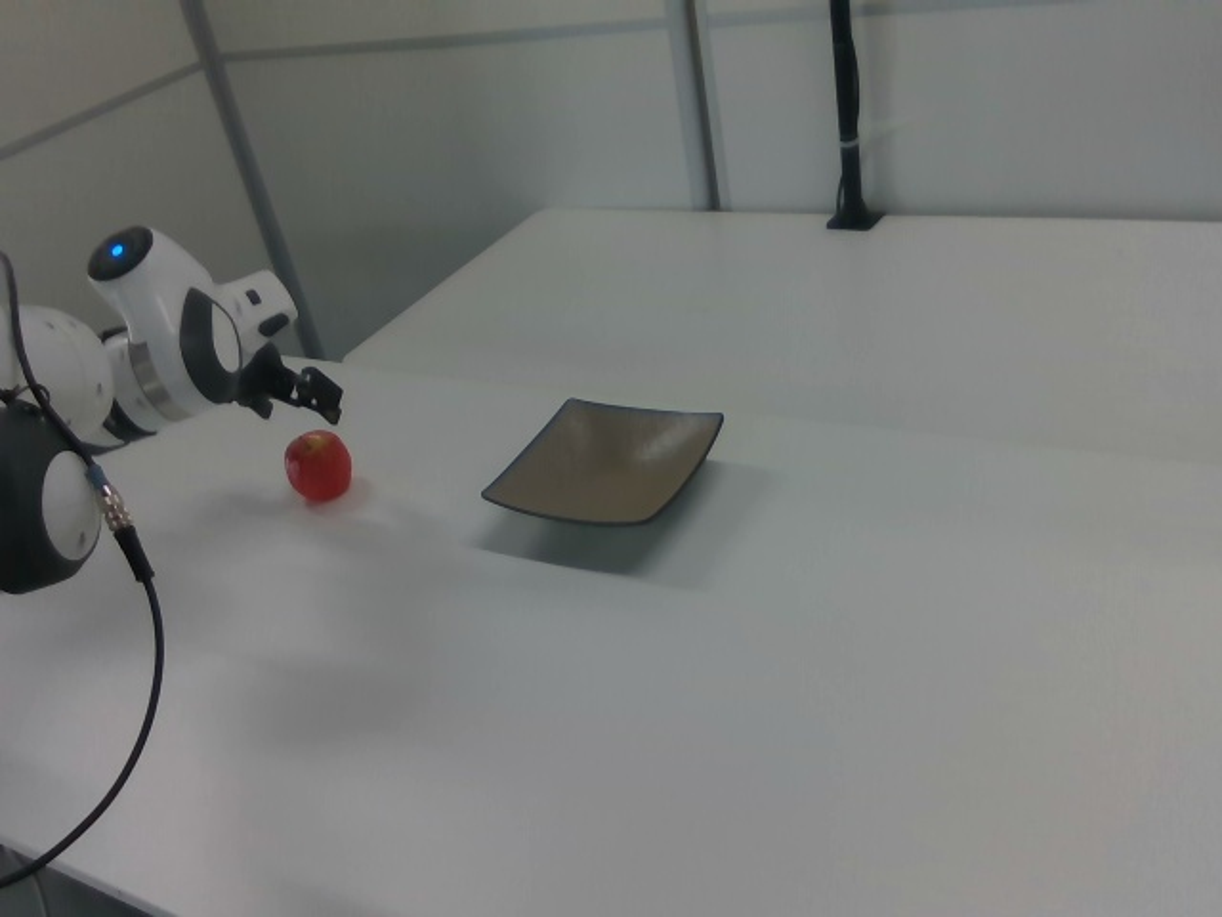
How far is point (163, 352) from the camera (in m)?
1.052
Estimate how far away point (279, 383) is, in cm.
127.2
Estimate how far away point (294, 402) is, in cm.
130.0
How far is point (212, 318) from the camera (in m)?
1.084
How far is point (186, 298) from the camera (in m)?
1.085
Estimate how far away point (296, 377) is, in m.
1.275
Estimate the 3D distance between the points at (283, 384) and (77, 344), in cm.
43.8
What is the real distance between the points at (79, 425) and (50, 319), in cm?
7.8
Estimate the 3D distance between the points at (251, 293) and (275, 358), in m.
0.083
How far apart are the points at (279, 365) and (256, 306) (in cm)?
8.9
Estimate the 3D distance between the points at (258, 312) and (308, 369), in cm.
10.1
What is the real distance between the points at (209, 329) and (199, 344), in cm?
2.0
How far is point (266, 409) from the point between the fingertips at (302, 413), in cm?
4.5
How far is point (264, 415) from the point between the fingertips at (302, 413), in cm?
4.6
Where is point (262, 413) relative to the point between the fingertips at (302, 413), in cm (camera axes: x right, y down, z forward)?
-4.7, 0.0, -0.2
